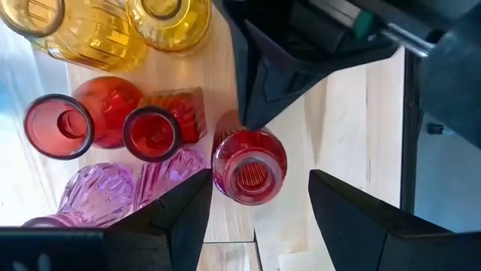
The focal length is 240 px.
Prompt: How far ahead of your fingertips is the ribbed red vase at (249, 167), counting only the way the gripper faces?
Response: Approximately 3.9 centimetres.

